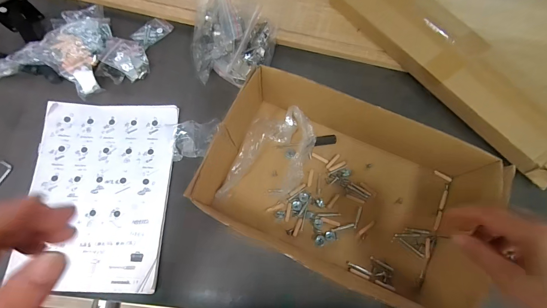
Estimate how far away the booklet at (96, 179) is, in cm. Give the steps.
Edge pixels: (103, 105), (103, 293)
Real span ≈ 28.5 cm
Span in pixels = 293 - 105 = 188 px
Focal length ≈ 300 px
Distance = focal length · real span / span in pixels = 300 · 28.5 / 188 = 45.5 cm
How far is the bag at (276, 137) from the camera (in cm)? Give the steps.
Edge pixels: (297, 107), (216, 197)
Real span ≈ 18.1 cm
Span in pixels = √((297 - 216)² + (197 - 107)²) = 121 px
Distance = focal length · real span / span in pixels = 300 · 18.1 / 121 = 44.9 cm
